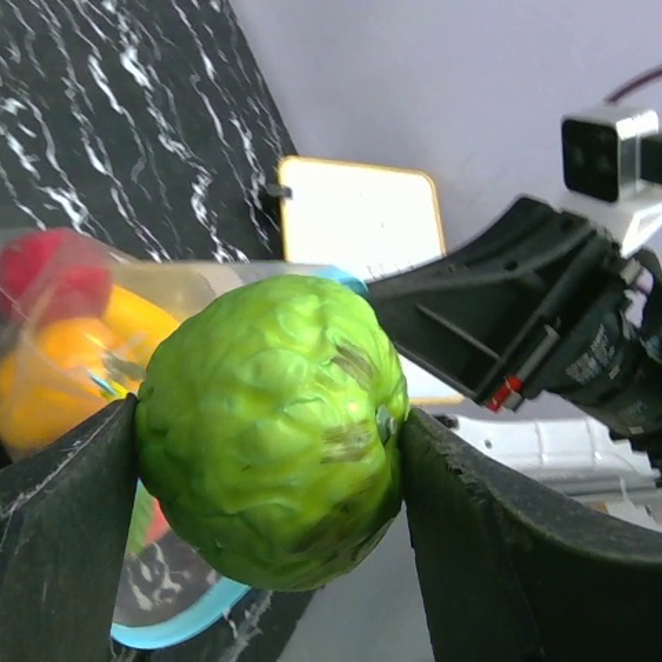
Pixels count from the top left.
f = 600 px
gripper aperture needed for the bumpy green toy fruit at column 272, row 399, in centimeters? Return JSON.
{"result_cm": 6.0}
